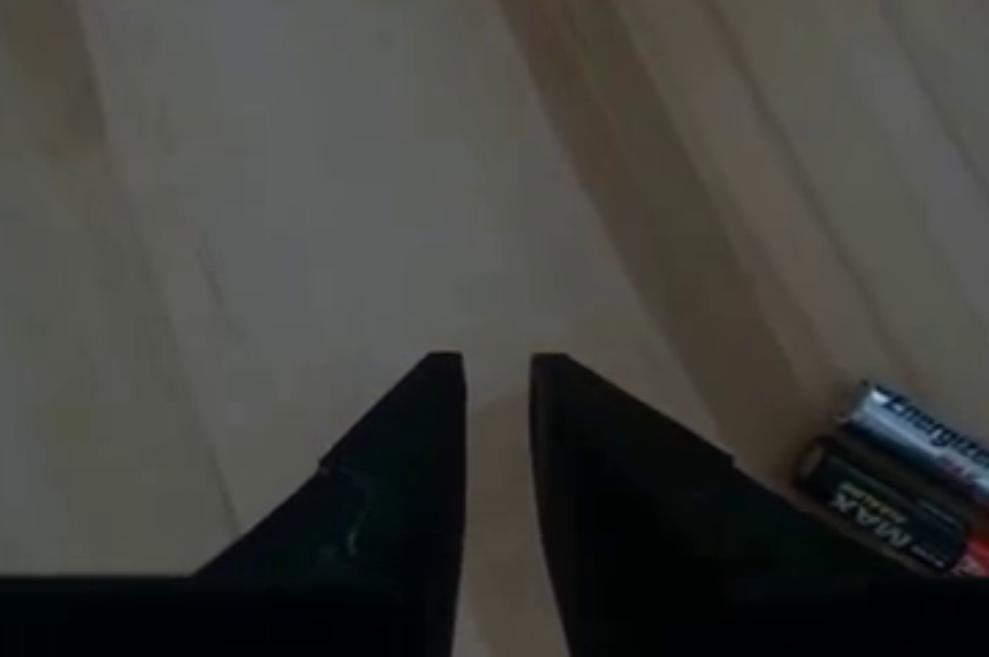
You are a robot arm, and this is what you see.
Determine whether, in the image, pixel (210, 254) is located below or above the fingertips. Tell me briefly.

In the image, pixel (210, 254) is above the fingertips.

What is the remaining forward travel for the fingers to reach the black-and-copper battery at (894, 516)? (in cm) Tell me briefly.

Roughly 6.2 cm.

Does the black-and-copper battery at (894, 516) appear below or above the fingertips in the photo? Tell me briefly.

The black-and-copper battery at (894, 516) appears below the fingertips in the photo.

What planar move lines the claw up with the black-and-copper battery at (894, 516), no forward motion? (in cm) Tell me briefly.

Translate 9.5 cm to the right and 6.6 cm down.

